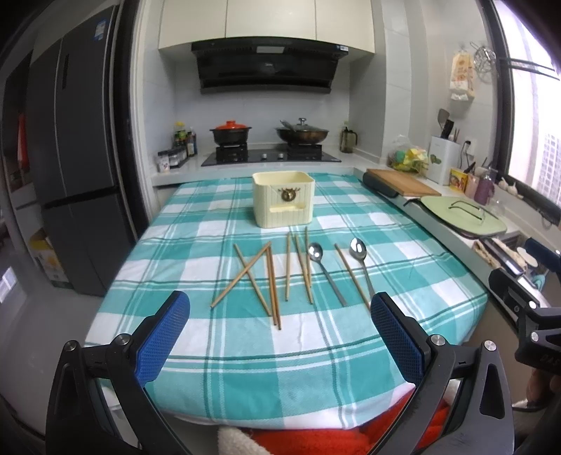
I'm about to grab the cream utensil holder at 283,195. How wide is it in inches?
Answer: 6.2 inches.
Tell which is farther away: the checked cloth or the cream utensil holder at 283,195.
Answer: The cream utensil holder.
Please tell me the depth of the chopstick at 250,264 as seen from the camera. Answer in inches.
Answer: 17.4 inches.
